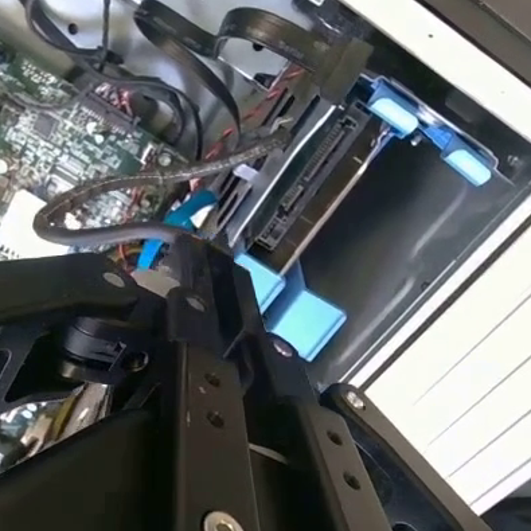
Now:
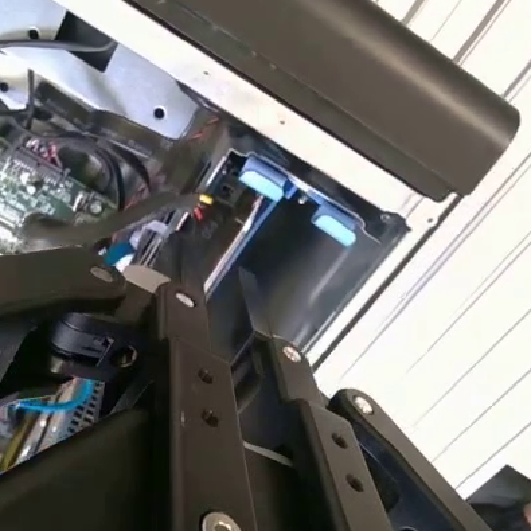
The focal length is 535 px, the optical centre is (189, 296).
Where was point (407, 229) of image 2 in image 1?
out of view
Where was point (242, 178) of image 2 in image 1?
[373, 106]
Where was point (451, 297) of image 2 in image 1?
out of view
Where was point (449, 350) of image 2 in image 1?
[526, 326]
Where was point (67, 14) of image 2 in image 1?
out of view
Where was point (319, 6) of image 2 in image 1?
out of view
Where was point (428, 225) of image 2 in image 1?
out of view
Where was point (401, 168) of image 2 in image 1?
out of view
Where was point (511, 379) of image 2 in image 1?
out of view
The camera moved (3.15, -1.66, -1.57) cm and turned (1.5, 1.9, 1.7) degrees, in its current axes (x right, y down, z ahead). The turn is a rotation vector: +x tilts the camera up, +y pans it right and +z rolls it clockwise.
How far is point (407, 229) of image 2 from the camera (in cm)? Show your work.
In image 1: out of view, so can't triangulate
Estimated depth ~ 18.4 cm
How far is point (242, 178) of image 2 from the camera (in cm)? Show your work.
In image 1: (373, 106)
Lens distortion: small
Without the rotation = (373, 106) rotated by (-1.5, -1.9, -1.7) degrees = (346, 119)
Shift in x = 346 - 242 = 104 px
Pixels from centre = 346 - 189 = 157 px
Depth = (focal length * move right - pixels from centre * move ahead) / shift = (535 * 3.15 - 157 * (-1.57)) / 104 = (1685.25 - (-246.49)) / 104 = 1931.74 / 104 = 18.6 cm
